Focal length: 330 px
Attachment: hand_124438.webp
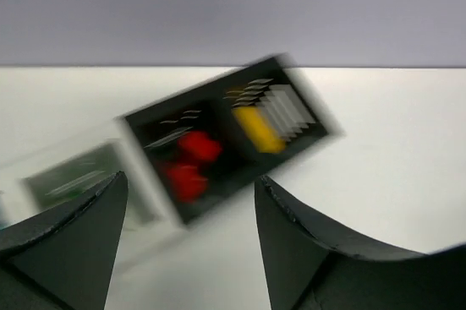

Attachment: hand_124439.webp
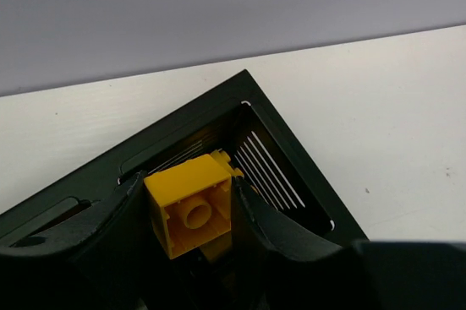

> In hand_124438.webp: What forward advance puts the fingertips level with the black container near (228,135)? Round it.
5 in.
